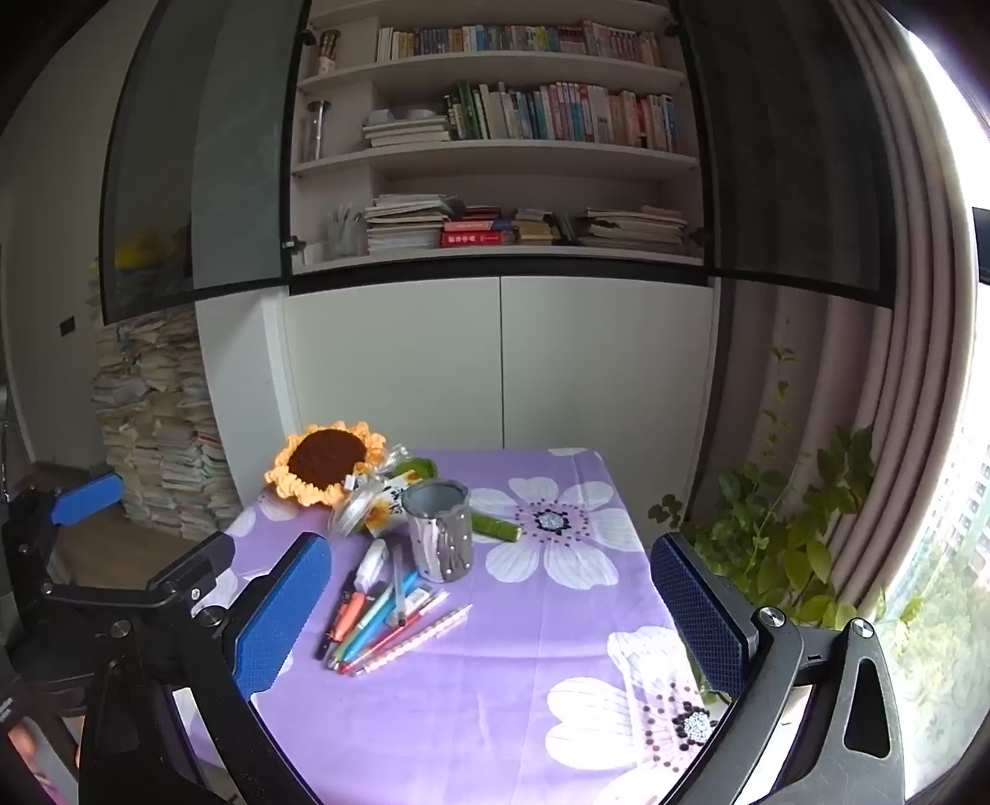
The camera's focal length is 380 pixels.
<question>Would turning the camera right swing it toward or away from the crocheted sunflower?</question>
<answer>away from</answer>
<question>Which way, right or left, should you tell someone standing behind the camera and facing the same way to turn so the crocheted sunflower is straight ahead?</question>
<answer>left</answer>
